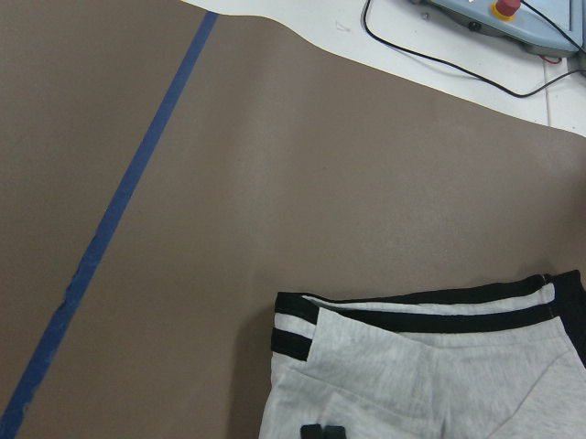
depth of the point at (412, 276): 28.2 cm
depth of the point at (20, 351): 21.5 cm
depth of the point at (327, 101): 33.3 cm
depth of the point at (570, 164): 36.1 cm
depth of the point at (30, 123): 27.0 cm
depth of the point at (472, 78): 54.8 cm
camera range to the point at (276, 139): 30.6 cm
